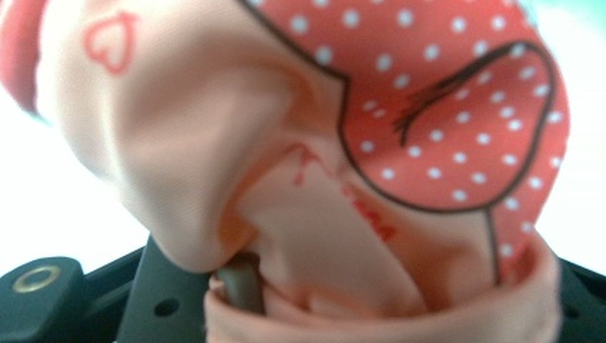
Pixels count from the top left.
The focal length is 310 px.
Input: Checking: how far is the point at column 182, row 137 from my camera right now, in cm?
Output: 5.3cm
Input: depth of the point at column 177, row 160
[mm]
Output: 53mm
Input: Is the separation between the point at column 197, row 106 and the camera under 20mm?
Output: no
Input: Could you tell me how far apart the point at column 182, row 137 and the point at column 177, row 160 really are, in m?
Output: 0.004m
